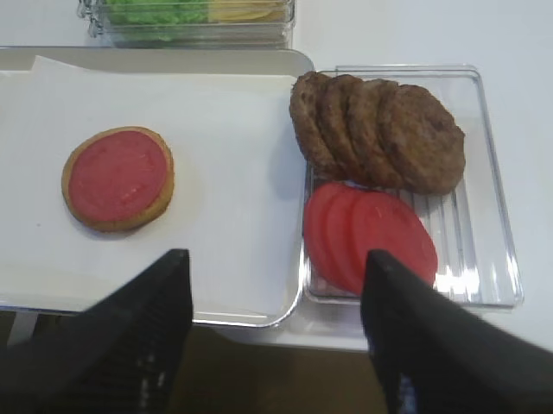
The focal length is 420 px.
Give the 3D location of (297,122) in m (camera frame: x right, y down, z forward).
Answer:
(0.013, -0.051, 0.300)

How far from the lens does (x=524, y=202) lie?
1.108 ft

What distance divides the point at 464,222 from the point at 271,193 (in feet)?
0.506

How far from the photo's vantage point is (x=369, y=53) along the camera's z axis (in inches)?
16.54

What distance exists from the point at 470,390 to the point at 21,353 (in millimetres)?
69

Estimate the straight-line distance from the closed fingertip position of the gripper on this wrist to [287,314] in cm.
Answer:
17.4

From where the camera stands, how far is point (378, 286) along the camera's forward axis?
11.3 centimetres

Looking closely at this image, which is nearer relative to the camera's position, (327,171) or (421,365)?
(421,365)

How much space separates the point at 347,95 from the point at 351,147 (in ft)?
0.143

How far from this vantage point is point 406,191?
1.113 ft

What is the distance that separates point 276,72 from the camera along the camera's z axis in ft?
1.358

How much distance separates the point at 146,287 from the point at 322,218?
0.196 m

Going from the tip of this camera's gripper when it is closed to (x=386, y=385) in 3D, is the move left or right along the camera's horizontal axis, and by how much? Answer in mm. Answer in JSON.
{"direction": "right", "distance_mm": 28}

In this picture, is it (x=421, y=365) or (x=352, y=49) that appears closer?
(x=421, y=365)

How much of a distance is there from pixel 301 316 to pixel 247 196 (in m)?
0.107

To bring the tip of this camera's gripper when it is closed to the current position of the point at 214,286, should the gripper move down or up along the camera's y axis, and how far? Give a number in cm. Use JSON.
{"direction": "down", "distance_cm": 4.6}

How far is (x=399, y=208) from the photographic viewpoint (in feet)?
1.039

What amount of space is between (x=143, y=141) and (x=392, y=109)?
8.04 inches

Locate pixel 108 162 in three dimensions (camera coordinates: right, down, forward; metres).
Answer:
(-0.141, -0.026, 0.352)

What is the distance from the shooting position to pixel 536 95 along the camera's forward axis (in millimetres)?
384

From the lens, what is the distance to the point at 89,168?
0.350 m

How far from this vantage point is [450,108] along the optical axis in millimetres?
381

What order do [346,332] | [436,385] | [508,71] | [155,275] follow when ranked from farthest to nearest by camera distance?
[508,71]
[346,332]
[155,275]
[436,385]

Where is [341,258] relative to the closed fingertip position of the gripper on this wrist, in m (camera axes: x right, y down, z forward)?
(0.041, 0.016, 0.148)

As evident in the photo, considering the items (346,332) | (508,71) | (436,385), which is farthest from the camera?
(508,71)

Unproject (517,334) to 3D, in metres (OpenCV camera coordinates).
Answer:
(0.165, 0.097, 0.295)
